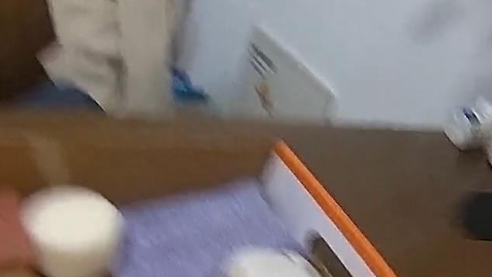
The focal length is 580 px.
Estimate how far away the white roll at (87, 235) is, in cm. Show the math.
Physical span ≈ 6.2 cm
Edges: (27, 235), (123, 235)
Span in pixels = 123 - 27 = 96 px
Depth = focal length · physical span / span in pixels = 580 · 6.2 / 96 = 37.5 cm
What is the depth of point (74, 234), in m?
0.35
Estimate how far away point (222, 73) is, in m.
1.74
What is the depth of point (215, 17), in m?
1.80
